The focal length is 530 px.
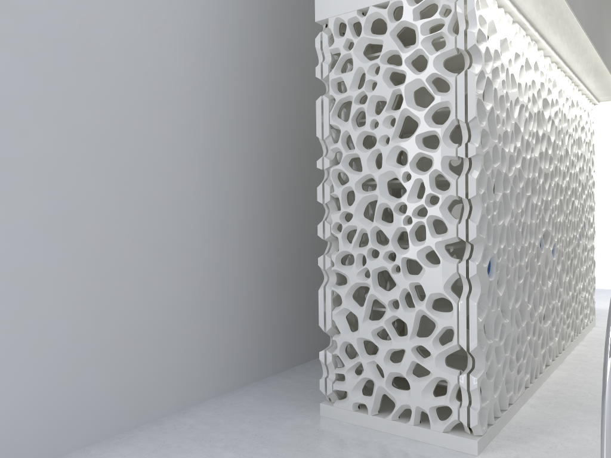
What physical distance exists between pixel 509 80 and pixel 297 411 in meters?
3.10

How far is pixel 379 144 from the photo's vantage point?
151 inches

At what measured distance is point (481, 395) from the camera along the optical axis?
3.66 metres

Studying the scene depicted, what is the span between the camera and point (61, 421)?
11.6 feet

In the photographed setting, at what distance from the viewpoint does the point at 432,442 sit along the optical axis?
365 cm

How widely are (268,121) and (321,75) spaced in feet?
3.88

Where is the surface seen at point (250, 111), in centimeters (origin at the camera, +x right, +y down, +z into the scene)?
(-52, -112, 505)

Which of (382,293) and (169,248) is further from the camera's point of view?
(169,248)

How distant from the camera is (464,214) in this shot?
11.7 feet

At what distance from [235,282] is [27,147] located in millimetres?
2139

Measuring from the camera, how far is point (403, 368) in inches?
148

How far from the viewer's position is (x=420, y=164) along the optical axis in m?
4.65

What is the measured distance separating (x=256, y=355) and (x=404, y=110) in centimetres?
275

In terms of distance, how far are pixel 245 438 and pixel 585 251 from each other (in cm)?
529

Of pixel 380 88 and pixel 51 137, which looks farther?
pixel 380 88

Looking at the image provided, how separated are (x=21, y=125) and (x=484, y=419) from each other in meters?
3.60

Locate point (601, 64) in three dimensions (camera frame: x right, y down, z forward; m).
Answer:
(3.13, -1.74, 5.59)

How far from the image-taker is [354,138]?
13.0 ft

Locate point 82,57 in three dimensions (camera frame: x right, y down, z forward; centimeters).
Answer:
(-155, -119, 366)

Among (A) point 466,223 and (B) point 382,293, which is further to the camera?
(B) point 382,293

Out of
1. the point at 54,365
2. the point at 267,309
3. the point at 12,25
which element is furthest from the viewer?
the point at 267,309

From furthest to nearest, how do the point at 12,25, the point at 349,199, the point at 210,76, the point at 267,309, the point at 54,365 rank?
1. the point at 267,309
2. the point at 210,76
3. the point at 349,199
4. the point at 54,365
5. the point at 12,25

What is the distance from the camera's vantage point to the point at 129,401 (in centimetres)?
397
